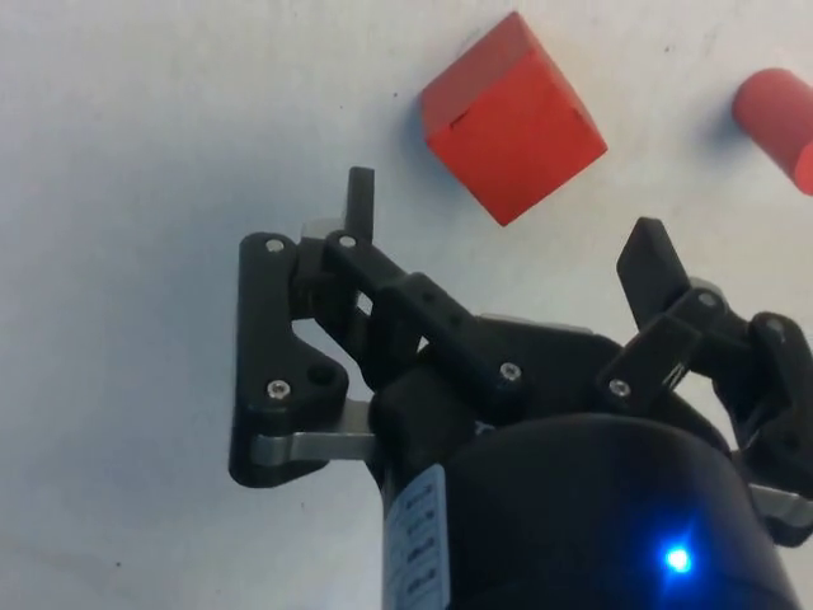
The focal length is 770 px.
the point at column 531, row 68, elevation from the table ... 1.9 inches
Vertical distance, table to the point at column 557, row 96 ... 2.0 inches
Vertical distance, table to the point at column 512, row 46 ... 1.2 inches
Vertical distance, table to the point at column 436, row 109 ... 1.1 inches
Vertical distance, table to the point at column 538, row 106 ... 2.0 inches
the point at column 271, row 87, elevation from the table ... 0.0 inches
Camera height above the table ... 12.4 inches
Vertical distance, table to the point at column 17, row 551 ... 0.0 inches
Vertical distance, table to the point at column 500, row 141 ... 1.9 inches
